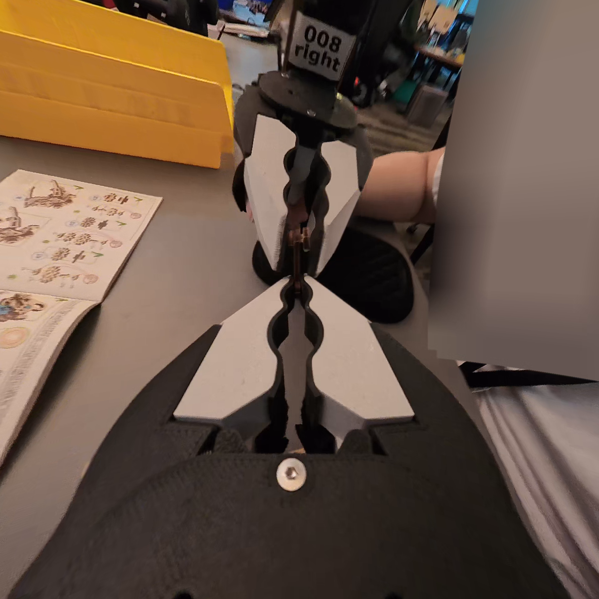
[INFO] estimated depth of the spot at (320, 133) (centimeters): 17.2
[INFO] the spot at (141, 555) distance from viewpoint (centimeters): 4.1
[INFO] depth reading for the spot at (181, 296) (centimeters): 22.5
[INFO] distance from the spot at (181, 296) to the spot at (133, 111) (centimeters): 23.8
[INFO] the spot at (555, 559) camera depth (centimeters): 19.3
